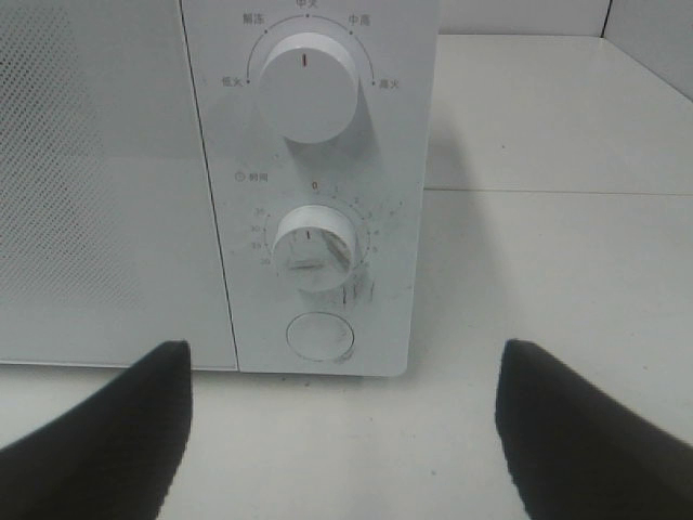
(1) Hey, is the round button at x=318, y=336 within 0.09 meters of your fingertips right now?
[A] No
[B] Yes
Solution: A
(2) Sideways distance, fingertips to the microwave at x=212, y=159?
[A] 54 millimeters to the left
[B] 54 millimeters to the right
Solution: A
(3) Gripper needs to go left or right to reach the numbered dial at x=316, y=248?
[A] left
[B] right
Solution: A
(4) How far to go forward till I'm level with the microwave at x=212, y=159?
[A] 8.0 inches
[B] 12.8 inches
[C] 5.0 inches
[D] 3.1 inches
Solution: C
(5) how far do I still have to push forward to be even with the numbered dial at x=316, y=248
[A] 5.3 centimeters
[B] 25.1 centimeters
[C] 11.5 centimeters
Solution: C
